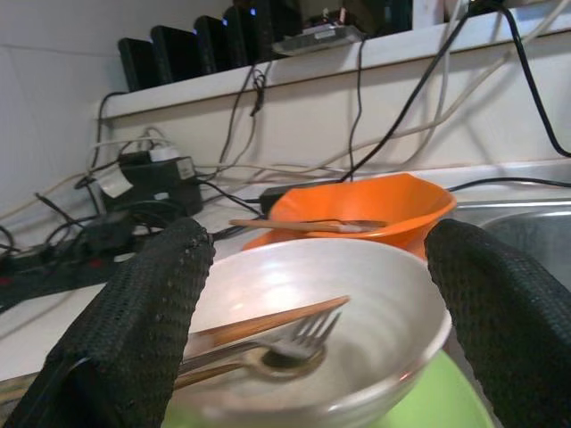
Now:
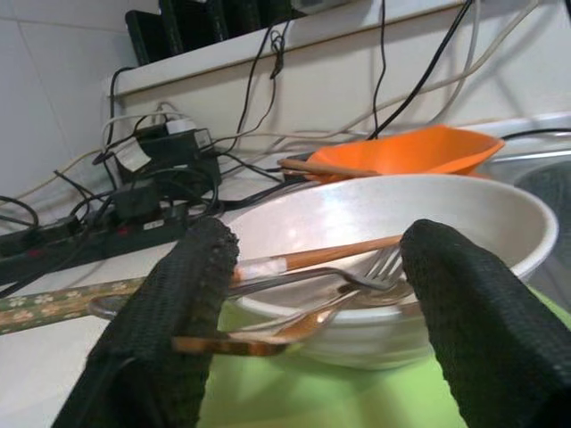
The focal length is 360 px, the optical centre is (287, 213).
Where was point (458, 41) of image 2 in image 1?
[431, 90]
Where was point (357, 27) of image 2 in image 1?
[335, 70]
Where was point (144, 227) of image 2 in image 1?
[115, 259]
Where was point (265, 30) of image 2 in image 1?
[249, 68]
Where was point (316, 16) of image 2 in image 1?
[296, 58]
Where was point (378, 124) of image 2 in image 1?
[354, 163]
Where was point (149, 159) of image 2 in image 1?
[131, 185]
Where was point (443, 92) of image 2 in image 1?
[417, 136]
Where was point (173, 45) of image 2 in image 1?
[162, 73]
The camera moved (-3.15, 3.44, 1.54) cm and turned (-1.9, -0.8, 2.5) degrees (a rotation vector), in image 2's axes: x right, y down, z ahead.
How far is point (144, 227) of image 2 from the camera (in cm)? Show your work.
Same point in image 1: (115, 259)
Lens distortion: small
Without the rotation = (115, 259) rotated by (1.9, 0.8, -2.5) degrees = (124, 254)
Disparity in y = 254 - 227 = 27 px
Pixels from centre = 254 - 213 = 41 px
Depth = (focal length · move down - pixels from centre · move ahead) / disparity = (360 · 3.44 - 41 · 1.54) / 27 = (1238.4 - 63.14) / 27 = 1175.26 / 27 = 43.5 cm
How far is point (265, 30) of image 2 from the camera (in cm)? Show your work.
Same point in image 1: (249, 68)
Lens distortion: small
Without the rotation = (249, 68) rotated by (1.9, 0.8, -2.5) degrees = (247, 56)
Disparity in y = 56 - 30 = 26 px
Pixels from centre = 56 - 213 = -157 px
Depth = (focal length · move down - pixels from centre · move ahead) / disparity = (360 · 3.44 - (-157) · 1.54) / 26 = (1238.4 - (-241.78)) / 26 = 1480.18 / 26 = 56.9 cm
